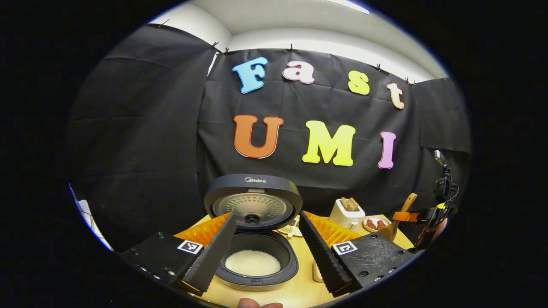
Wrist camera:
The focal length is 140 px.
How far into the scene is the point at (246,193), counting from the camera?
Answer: Its depth is about 26.1 cm.
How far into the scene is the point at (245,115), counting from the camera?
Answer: Its depth is about 85.3 cm.
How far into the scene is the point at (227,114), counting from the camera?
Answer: Its depth is about 85.7 cm.
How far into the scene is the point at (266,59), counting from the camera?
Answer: Its depth is about 79.2 cm.
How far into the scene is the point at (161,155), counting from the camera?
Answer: Its depth is about 60.9 cm.
